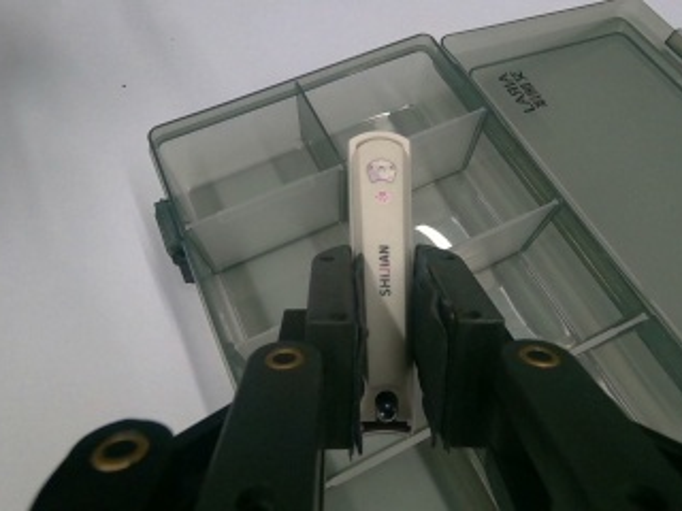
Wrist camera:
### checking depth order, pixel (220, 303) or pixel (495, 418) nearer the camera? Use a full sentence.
Of the two, pixel (220, 303) and pixel (495, 418), the one nearest the camera is pixel (495, 418).

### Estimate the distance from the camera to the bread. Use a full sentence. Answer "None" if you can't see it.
None

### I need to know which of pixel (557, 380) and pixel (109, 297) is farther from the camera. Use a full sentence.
Ranking pixel (557, 380) and pixel (109, 297) by depth, the farther comes out as pixel (109, 297).

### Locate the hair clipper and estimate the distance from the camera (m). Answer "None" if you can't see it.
None

